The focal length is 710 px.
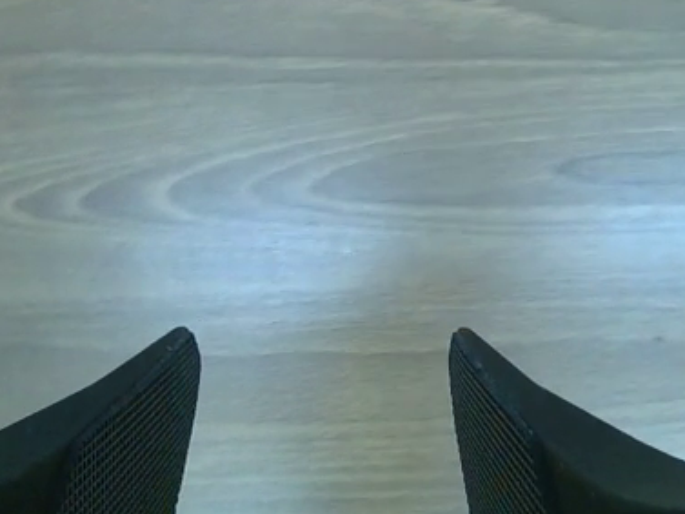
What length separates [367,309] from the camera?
278 mm

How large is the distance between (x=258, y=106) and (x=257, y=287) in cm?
7.2

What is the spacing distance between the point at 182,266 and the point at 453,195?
110 mm

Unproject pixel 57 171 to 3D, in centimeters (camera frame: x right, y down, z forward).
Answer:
(-11.5, -3.4, 28.6)

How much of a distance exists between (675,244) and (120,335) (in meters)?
0.22

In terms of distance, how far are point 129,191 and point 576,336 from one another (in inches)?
7.27

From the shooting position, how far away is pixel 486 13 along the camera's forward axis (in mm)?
279

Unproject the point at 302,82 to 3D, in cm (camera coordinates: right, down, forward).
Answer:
(-1.6, -6.9, 28.2)

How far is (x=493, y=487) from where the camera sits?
4.18 inches

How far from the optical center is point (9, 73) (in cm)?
28.8

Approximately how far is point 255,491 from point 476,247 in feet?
0.42

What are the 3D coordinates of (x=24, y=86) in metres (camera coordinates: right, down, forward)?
(-0.129, -0.069, 0.288)

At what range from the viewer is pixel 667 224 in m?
0.27

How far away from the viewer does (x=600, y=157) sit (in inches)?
10.82

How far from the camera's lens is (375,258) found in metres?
0.28

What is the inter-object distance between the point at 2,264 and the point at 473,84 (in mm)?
201

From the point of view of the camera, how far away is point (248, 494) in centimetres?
27.9

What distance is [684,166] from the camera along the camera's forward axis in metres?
0.27
